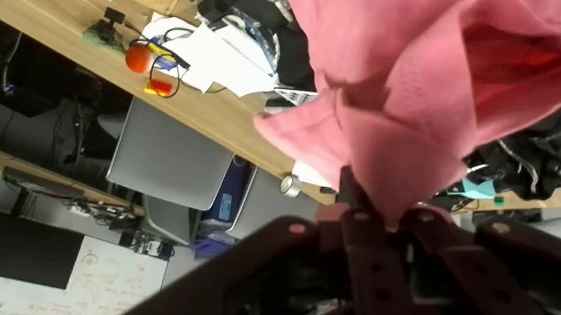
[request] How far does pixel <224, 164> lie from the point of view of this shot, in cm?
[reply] 192.1 cm.
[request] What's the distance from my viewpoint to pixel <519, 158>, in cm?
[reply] 123.9 cm.
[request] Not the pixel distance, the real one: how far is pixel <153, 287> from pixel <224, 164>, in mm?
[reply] 2246 mm.
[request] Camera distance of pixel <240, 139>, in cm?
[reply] 176.0 cm.
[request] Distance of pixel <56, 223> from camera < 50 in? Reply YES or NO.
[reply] NO.
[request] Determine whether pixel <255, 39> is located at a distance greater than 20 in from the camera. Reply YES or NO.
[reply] YES.
